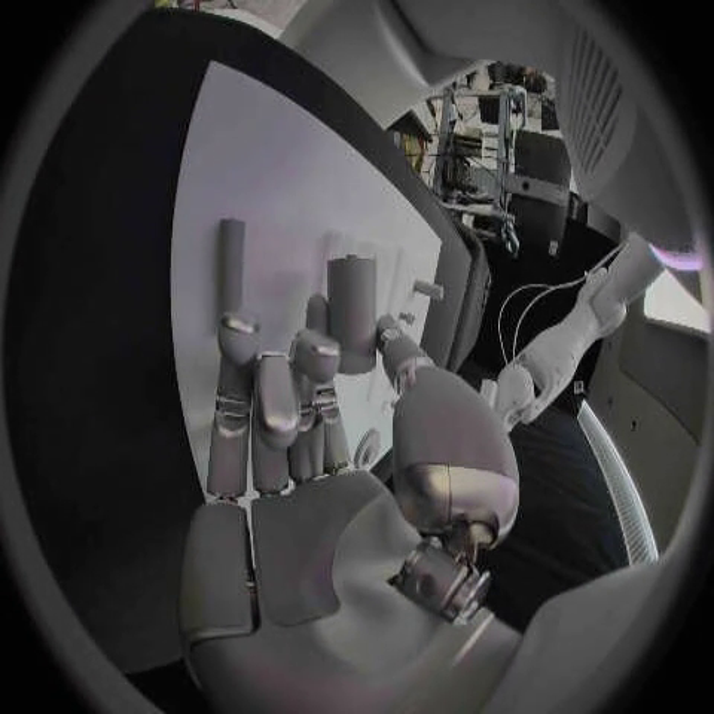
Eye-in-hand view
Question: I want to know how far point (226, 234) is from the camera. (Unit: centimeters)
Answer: 8.6

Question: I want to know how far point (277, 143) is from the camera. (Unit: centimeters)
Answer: 9.6

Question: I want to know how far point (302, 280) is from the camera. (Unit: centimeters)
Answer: 14.8

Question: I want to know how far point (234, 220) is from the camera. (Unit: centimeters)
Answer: 8.6

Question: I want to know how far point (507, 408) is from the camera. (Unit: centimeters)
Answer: 31.8

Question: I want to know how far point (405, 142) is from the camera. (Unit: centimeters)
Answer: 104.6

